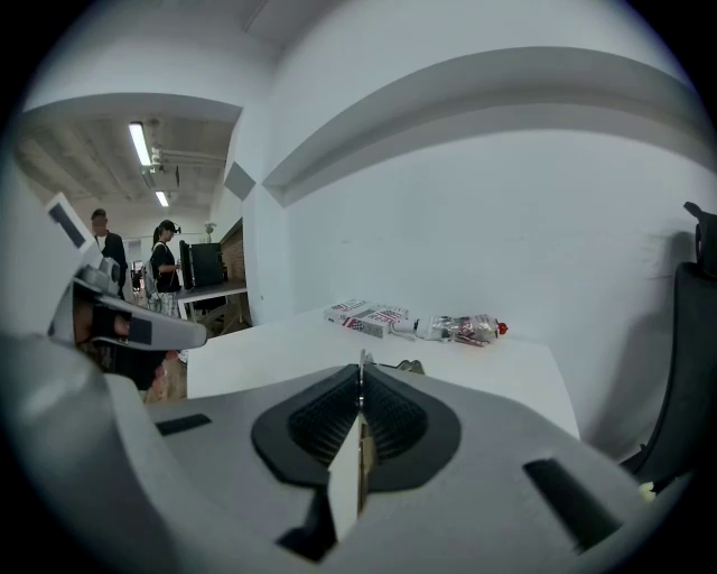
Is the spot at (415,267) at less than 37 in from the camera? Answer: yep
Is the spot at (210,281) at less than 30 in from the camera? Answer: nope
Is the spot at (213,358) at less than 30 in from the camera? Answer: yep
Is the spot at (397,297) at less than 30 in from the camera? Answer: yep
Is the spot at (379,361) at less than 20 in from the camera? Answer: yep
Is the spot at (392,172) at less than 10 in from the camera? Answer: nope
